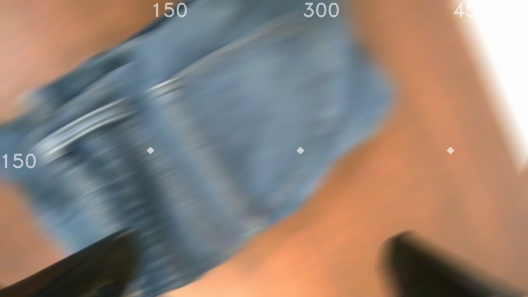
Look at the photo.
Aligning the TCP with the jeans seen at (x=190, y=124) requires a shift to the left.
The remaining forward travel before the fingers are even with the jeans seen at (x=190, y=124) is 14cm.
